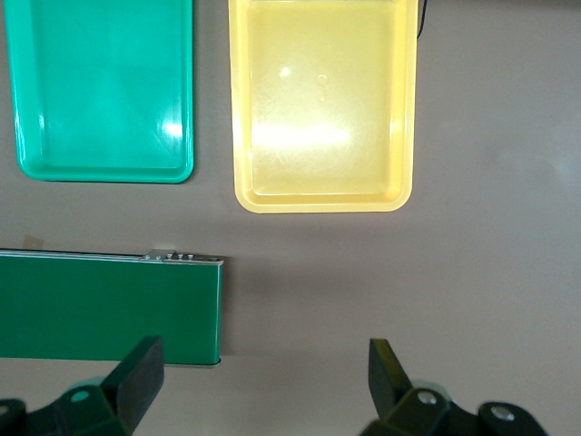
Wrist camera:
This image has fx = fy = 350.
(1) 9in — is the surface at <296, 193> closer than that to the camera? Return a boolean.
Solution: False
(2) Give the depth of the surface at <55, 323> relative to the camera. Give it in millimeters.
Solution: 492mm.
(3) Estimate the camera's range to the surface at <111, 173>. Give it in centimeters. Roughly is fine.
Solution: 52cm.
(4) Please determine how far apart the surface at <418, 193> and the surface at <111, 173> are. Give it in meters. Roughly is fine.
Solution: 0.47m.
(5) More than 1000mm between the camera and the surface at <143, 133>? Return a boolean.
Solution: False
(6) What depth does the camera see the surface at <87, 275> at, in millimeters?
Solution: 485mm.
